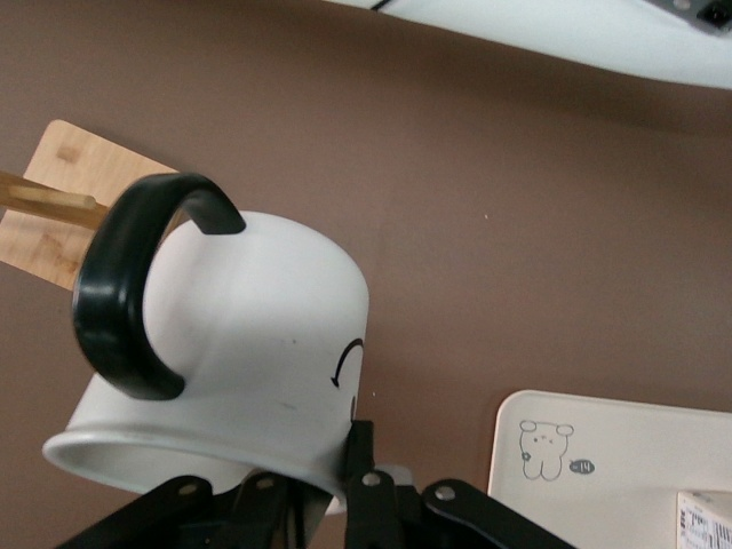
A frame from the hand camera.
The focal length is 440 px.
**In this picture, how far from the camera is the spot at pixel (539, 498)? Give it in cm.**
47.3 centimeters

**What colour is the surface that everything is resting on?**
Brown

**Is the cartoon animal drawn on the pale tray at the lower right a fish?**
No, it looks like a bear or dog with rounded ears, not a fish.

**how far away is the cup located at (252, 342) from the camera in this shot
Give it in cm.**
13.0 centimeters

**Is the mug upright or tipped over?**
Tipped over

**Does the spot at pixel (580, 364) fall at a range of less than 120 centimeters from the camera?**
yep

